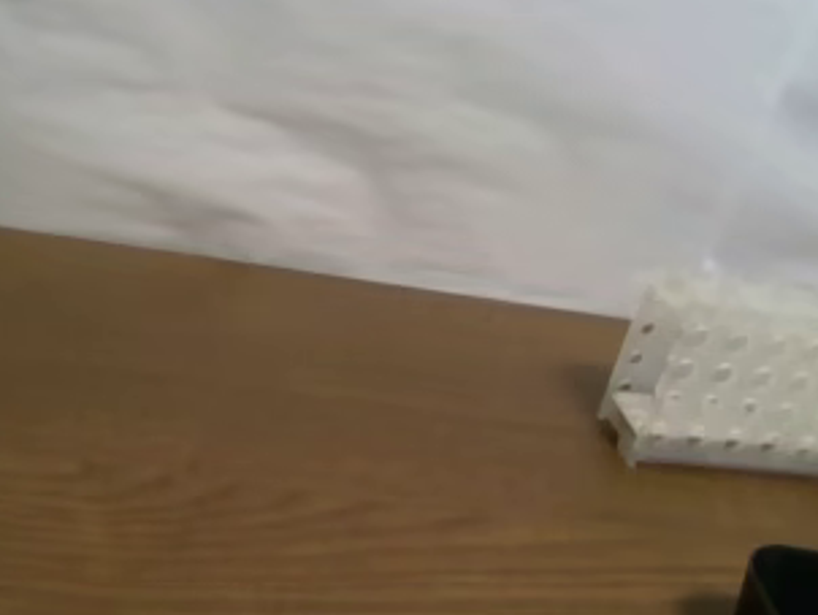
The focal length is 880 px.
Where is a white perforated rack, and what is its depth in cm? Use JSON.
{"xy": [781, 377], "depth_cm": 45.8}
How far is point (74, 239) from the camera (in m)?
0.632
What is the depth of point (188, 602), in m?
0.345
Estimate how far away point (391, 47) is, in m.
0.565
